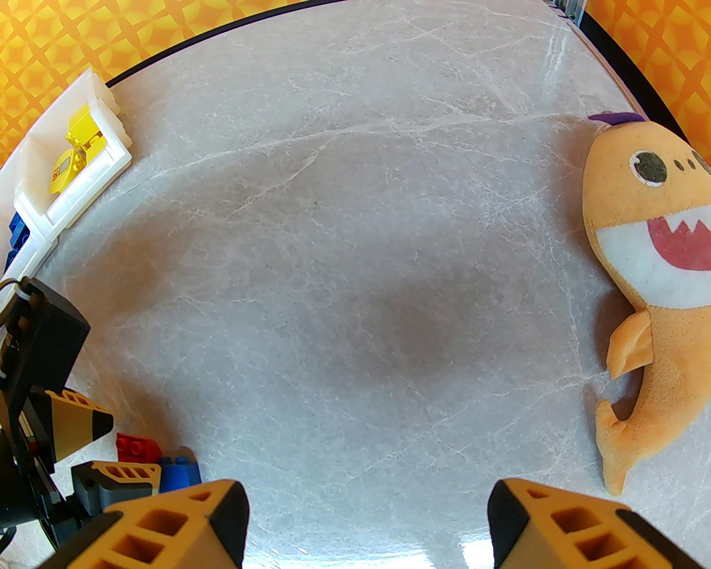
In the image, should the orange shark plush at (x=645, y=182) move up or down to reach the blue lego at (x=179, y=475)?
down
Using the orange shark plush at (x=645, y=182) as the anchor, say whether the blue lego at (x=179, y=475) is right or left of it in the image.
left
Would the fingertips end up short of the orange shark plush at (x=645, y=182) if the gripper moved forward exactly 0.2 meters? True or false?
false
